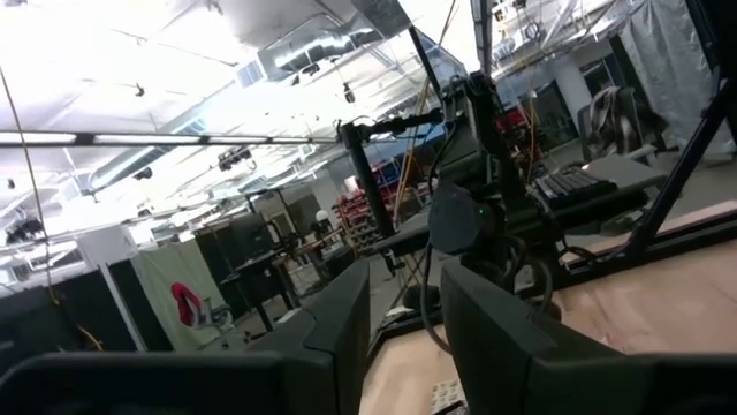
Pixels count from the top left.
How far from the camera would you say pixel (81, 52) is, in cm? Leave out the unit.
293.5
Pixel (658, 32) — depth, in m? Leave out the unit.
3.461
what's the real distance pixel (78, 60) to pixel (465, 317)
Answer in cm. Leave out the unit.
397.0
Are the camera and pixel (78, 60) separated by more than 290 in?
No
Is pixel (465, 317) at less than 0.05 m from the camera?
No
